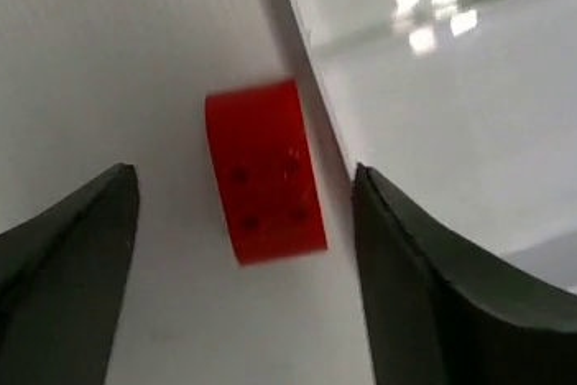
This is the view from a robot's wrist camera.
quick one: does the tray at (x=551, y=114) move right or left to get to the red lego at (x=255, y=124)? left
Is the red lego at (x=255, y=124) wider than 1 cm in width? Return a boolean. True
